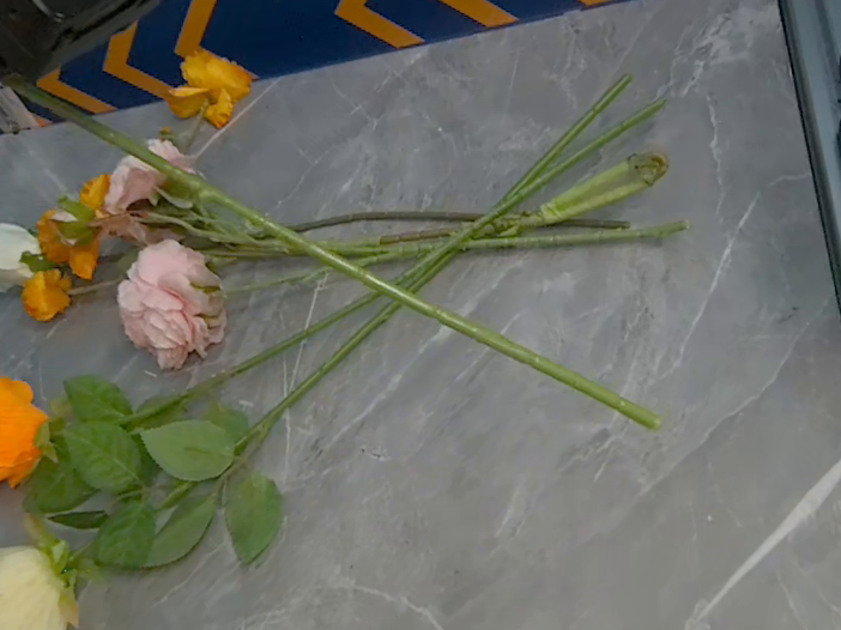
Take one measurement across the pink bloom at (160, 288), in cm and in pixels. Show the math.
Actual span: about 7.3 cm
Opposite edges: (137, 254), (203, 352)
Span in the image = sqrt((203 - 137)^2 + (352 - 254)^2) = 118 px
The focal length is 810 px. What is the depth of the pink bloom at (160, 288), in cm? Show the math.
Distance = focal length * actual span / span in the image = 810 * 7.3 / 118 = 50.1 cm
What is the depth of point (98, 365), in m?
0.563
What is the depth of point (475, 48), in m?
0.609
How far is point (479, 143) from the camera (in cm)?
55.3
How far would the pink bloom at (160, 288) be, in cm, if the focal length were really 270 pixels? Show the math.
Distance = focal length * actual span / span in the image = 270 * 7.3 / 118 = 16.7 cm
